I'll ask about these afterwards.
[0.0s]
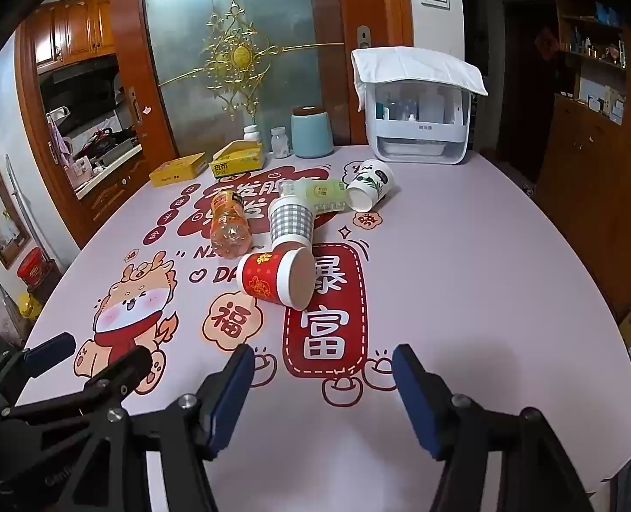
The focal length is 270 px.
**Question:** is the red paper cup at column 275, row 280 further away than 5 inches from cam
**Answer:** yes

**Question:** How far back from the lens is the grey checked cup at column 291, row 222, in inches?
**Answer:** 13.7 inches

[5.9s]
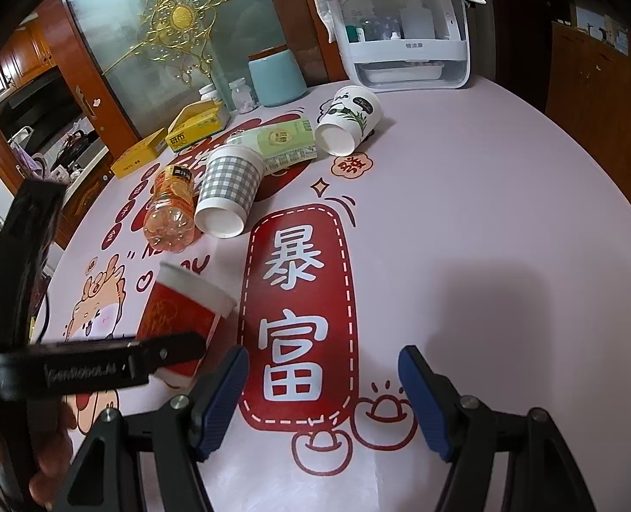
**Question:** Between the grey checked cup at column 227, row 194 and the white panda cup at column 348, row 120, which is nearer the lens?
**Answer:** the grey checked cup

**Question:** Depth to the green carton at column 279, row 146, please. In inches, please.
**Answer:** 11.3 inches

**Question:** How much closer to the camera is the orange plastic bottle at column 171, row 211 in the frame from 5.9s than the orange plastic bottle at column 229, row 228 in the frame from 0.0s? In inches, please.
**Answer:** 4.6 inches

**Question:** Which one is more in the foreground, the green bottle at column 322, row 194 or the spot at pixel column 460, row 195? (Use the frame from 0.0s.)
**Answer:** the green bottle at column 322, row 194

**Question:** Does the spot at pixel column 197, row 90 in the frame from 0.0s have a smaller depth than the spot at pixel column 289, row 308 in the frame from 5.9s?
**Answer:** no

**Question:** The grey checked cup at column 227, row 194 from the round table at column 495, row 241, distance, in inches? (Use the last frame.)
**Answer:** 9.9 inches

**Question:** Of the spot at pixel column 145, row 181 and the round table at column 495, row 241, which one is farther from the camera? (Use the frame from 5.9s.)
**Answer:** the spot at pixel column 145, row 181

